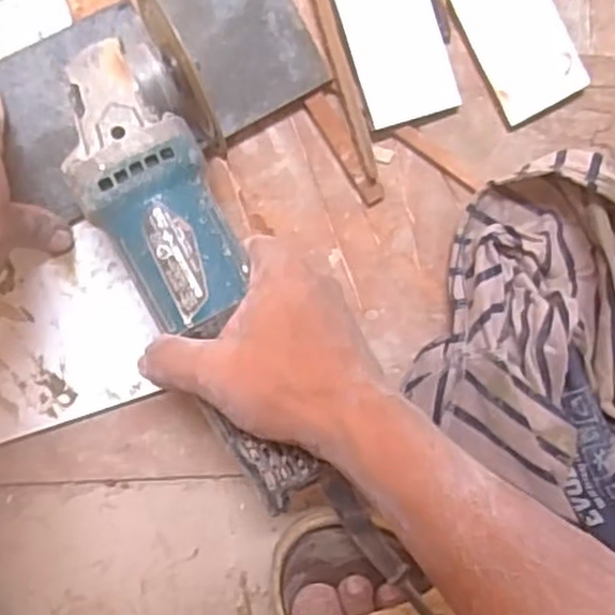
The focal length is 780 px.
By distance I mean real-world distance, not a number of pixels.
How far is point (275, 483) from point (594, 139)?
0.282 m

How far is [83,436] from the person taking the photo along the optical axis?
1.534ft

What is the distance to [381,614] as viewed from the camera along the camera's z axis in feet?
1.451

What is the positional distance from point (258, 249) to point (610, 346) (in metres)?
0.207

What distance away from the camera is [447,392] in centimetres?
45.5

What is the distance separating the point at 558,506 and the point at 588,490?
20mm

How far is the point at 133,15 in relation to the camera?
43.8 cm

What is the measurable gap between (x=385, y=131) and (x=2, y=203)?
21.6 centimetres

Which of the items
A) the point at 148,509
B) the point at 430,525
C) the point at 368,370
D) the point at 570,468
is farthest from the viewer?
the point at 148,509

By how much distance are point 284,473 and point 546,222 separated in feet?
0.701

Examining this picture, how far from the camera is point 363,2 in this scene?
44.8 cm

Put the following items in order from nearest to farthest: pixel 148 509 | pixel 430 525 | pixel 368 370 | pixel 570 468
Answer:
pixel 430 525 → pixel 368 370 → pixel 570 468 → pixel 148 509

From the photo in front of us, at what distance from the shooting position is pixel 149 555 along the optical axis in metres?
0.485

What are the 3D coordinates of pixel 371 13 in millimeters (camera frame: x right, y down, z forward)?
(37, -170, 448)

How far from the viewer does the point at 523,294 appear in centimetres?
44.3

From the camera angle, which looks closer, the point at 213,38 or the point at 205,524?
the point at 213,38

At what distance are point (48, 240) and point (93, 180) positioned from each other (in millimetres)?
78

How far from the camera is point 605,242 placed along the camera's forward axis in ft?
1.430

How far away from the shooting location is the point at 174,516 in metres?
0.485

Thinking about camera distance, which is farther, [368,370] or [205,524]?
[205,524]

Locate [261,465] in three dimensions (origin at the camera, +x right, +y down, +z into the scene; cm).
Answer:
(-2.2, 7.7, 38.5)

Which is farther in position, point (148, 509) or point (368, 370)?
point (148, 509)

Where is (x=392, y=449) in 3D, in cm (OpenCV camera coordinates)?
(3.5, 5.8, 32.3)
